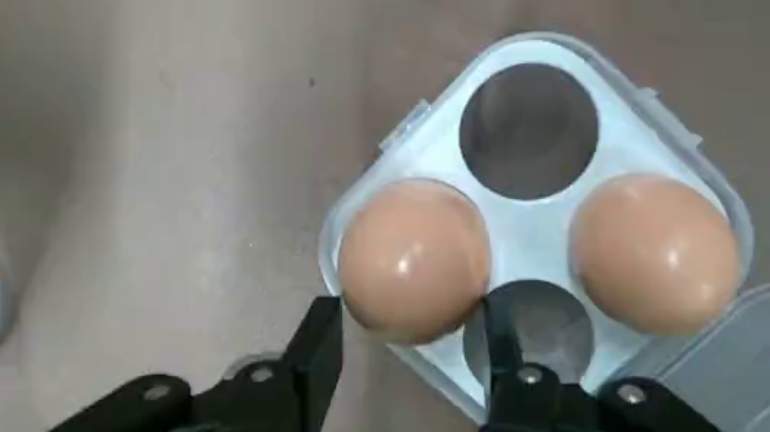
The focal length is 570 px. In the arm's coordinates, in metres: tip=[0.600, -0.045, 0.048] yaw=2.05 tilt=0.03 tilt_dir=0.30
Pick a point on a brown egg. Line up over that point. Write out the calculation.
Brown egg: pixel (415, 266)
Where the gripper would land: (414, 333)
Offset right in the image ≈ 0.001 m
Offset up in the image ≈ 0.024 m
Image right, in the arm's axes = (cos(yaw), sin(yaw)) = (cos(2.05), sin(2.05)) = (-0.461, 0.887)
Image up, in the arm's axes = (-sin(yaw), cos(yaw)) = (-0.887, -0.461)
Move = offset right * image right + offset up * image up = 0.001 * (-0.461, 0.887) + 0.024 * (-0.887, -0.461) = (-0.022, -0.010) m
New position = tip + move = (0.600, -0.045) + (-0.022, -0.010) = (0.578, -0.055) m
Distance to move = sqrt((-0.022)^2 + (-0.010)^2) = 0.024 m
Lined up already (within 0.02 m)? 0.024 >= 0.02, so no
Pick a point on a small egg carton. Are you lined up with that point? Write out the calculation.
Small egg carton: pixel (542, 121)
Where the gripper would land: (414, 333)
Offset right in the image ≈ 0.040 m
Offset up in the image ≈ 0.053 m
Image right, in the arm's axes = (cos(yaw), sin(yaw)) = (cos(2.05), sin(2.05)) = (-0.461, 0.887)
Image up, in the arm's axes = (-sin(yaw), cos(yaw)) = (-0.887, -0.461)
Move = offset right * image right + offset up * image up = 0.040 * (-0.461, 0.887) + 0.053 * (-0.887, -0.461) = (-0.065, 0.011) m
New position = tip + move = (0.600, -0.045) + (-0.065, 0.011) = (0.535, -0.034) m
Distance to move = sqrt((-0.065)^2 + 0.011^2) = 0.066 m
Lined up (within 0.02 m)? 0.066 >= 0.02, so no
